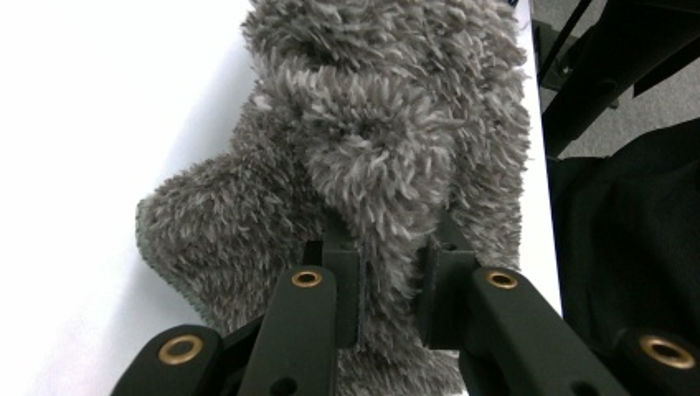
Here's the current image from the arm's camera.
- What's the distance from my viewpoint to the spot at pixel 108,269 (inches)? Leave out the unit.
= 5.7
- From the camera, how far is the spot at pixel 312,18 (inches)? Leave out the unit.
= 3.3
- Give an estimate of the distance between the fuzzy grey sock at 388,165 and the spot at pixel 312,18. In inches, please. Leave out the unit.
= 1.5
